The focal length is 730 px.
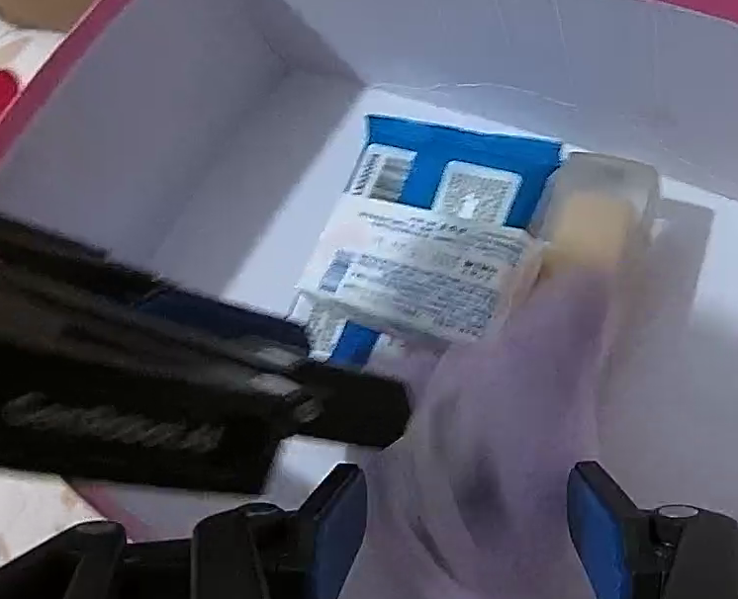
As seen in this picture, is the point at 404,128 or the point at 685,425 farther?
the point at 404,128

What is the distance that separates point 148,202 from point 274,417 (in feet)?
0.771

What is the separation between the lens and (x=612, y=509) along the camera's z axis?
0.106m

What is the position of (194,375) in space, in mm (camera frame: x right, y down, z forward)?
(-25, 10, 101)

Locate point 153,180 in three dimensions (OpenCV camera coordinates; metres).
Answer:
(-0.098, -0.053, 0.321)

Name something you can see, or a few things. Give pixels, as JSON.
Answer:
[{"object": "purple plush", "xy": [512, 422]}]

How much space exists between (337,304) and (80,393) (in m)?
0.157

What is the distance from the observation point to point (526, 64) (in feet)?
0.828

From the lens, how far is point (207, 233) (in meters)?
0.328

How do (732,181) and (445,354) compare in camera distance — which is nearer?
(445,354)

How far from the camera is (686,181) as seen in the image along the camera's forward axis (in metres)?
0.259

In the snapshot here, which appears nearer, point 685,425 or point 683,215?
point 685,425

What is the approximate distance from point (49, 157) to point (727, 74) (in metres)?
0.247

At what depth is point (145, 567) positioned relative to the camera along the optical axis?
87 mm

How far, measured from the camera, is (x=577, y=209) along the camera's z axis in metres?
0.240

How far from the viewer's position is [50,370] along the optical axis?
3.37 inches

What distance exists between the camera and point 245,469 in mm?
110

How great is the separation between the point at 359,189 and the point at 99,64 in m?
0.118
